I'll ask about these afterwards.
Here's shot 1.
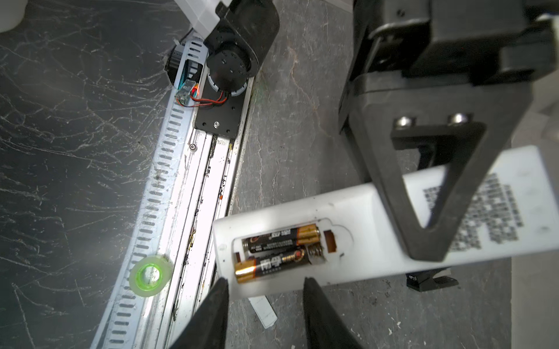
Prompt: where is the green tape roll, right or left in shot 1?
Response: left

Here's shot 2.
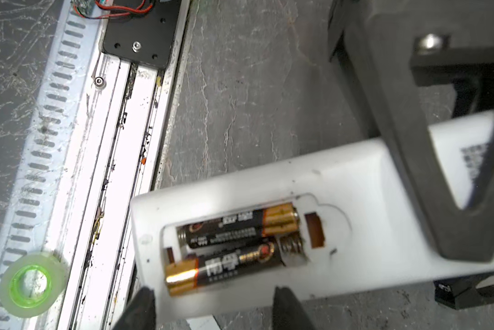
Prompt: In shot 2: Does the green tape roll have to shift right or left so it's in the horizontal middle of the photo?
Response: right

